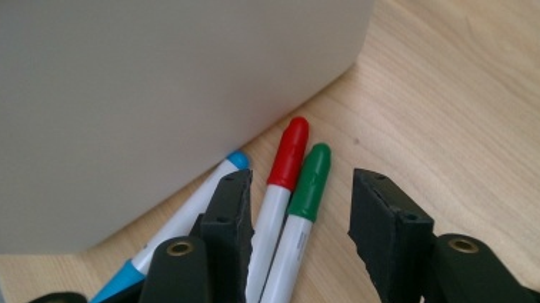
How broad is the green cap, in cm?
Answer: 1.5 cm
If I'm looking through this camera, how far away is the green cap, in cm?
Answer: 18.0 cm
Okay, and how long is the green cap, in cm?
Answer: 4.4 cm
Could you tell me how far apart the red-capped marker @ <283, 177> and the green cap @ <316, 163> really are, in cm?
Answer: 2.1 cm
